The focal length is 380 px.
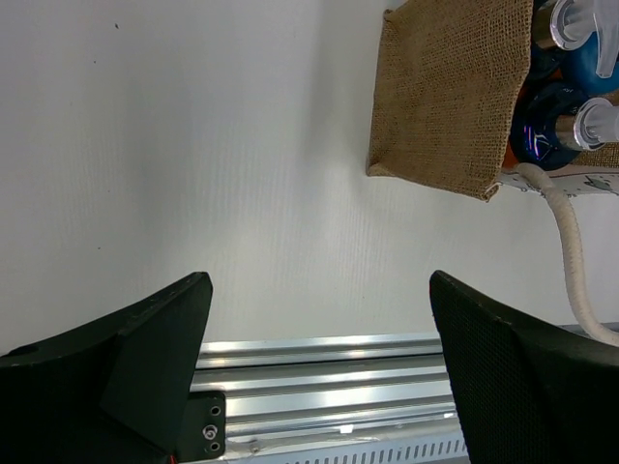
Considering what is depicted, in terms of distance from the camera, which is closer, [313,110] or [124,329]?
[124,329]

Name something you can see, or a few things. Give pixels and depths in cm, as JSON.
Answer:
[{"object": "table", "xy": [193, 146], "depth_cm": 30.7}, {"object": "canvas bag", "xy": [446, 97], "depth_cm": 24.5}, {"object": "rail", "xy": [319, 362], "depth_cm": 38.5}]

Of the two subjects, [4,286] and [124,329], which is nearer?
[124,329]

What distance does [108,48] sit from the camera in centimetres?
27.7

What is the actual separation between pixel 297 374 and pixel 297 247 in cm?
13.3

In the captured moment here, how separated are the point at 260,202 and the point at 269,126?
0.065 m

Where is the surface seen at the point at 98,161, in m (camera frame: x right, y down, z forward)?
(-0.169, -0.055, 0.292)

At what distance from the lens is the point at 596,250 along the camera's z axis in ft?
1.443

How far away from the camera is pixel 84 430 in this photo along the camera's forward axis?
73mm

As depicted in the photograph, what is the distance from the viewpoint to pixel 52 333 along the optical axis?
12.36 inches

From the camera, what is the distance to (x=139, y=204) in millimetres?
307

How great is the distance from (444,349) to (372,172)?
0.747ft

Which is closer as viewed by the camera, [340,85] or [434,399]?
[340,85]

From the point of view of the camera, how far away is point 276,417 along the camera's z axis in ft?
1.264

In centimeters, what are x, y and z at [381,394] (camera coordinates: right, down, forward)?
(7.3, 17.7, 41.0)

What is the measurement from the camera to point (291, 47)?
12.11 inches

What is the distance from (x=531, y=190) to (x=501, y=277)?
23.6 cm

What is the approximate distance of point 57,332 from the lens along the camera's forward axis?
1.033 feet
